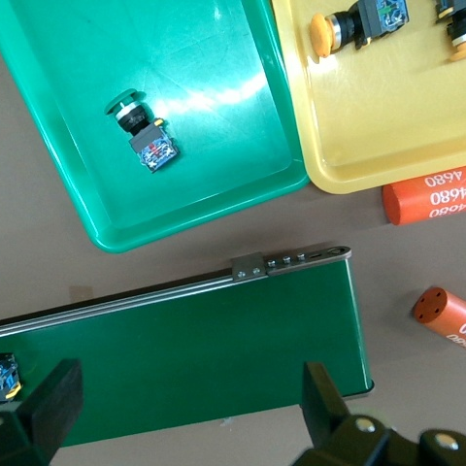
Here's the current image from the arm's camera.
Question: For alignment with the yellow tray located at (389, 112), would you move the gripper left or right?
Answer: right

Question: Tell me how much farther the gripper must advance to line up with the yellow tray located at (389, 112). (Unit: inches) Digits only.
Answer: 9.1

Question: In the end effector frame, what up/down move lines me up with the green tray located at (204, 60) (inches)?
Answer: 8.2 up

Question: How much up-down offset separates the yellow tray located at (389, 112) from the TCP's approach line in the tool frame (inches)?
Answer: 6.2 up

Question: What is the forward (approach-axis) distance from the jaw tips to the green tray located at (204, 60) (inches)? Digits only.
Answer: 9.2

